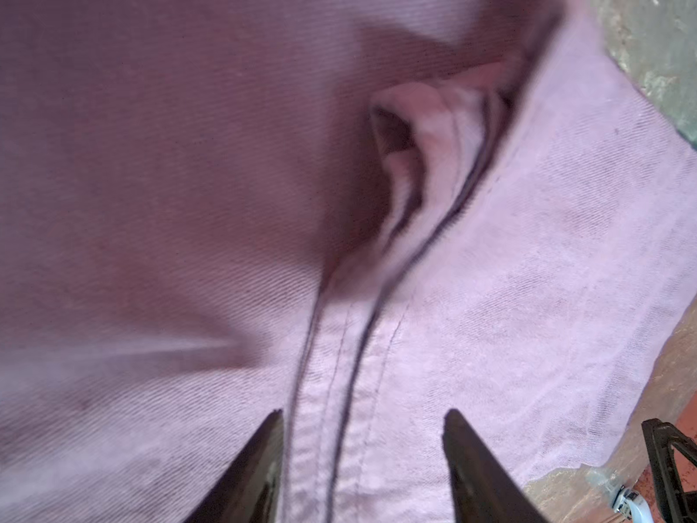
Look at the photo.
1. How far back from the lens is the trousers at (537,271) (inches)? Roughly is fine.
5
2. Which object has the greater depth, the spot at (94,226) or the spot at (550,289)?
spot at (550,289)
3. What distance separates the spot at (233,298) from the camera (inches)? Roughly is fine.
4
4. Can you tell how far the spot at (228,195) is from the camera (inches)? Roughly is fine.
4
5. Compute the depth difference, the spot at (441,415) minus the spot at (437,314). [inches] Roughly is fine.
1
6. From where this photo was taken, how far away is the spot at (35,150) (inches)? Roughly is fine.
3
